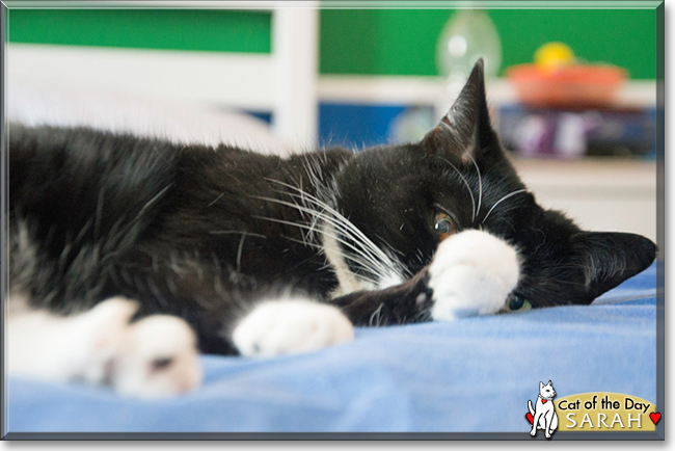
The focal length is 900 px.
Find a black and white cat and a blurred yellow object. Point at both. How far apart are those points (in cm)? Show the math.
Black and white cat: at (272, 248), depth ≈ 59.7 cm
Blurred yellow object: at (554, 55), depth ≈ 131.2 cm
Gap in the image plane ≈ 44.3 cm
Depth gap = 131.2 - 59.7 = 71.5 cm
Distance = √(gap in the image plane² + depth gap²) = √(44.3² + 71.5²) = 84.1 cm
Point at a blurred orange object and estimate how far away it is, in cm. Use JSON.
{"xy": [567, 84], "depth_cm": 131.8}
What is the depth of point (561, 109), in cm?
134.7
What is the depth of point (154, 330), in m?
0.510
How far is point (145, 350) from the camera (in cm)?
50.2
